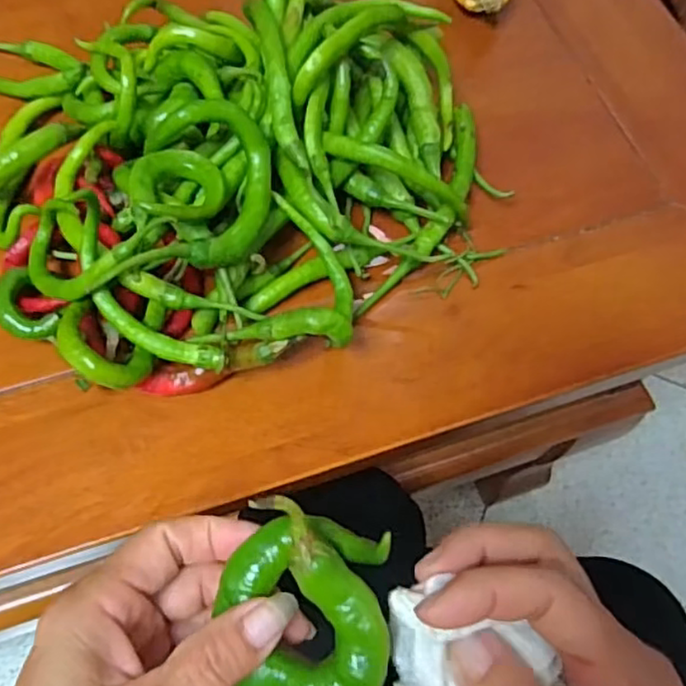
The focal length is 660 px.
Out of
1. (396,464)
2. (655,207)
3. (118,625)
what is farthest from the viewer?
(396,464)

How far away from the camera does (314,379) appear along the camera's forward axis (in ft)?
1.084

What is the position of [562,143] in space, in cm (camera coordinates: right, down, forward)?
(13.3, -12.1, 41.5)

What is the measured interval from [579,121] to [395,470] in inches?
10.88

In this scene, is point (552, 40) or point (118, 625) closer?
point (118, 625)

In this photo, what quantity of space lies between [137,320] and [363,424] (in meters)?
0.119

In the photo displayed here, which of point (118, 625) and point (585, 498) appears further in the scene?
point (585, 498)

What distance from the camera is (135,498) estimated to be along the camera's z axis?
0.973 feet

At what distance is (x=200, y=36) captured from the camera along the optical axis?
355mm

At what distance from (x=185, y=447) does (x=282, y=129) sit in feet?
0.528

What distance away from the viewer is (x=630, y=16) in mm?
461

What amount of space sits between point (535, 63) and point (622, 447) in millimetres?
628

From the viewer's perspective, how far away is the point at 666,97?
429 millimetres

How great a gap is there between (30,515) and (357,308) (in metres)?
0.186

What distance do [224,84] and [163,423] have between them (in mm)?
179

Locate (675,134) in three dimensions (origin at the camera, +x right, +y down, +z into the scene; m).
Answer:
(0.201, -0.125, 0.417)

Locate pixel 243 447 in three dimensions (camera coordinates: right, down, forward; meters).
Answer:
(-0.048, 0.051, 0.311)

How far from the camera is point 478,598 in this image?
19.4 centimetres

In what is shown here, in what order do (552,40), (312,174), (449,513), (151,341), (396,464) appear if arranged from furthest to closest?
(449,513) → (396,464) → (552,40) → (312,174) → (151,341)

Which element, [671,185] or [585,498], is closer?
[671,185]

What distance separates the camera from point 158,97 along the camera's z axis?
0.364 m

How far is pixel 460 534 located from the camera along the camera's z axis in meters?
0.218

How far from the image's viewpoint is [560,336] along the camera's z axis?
35.1 centimetres
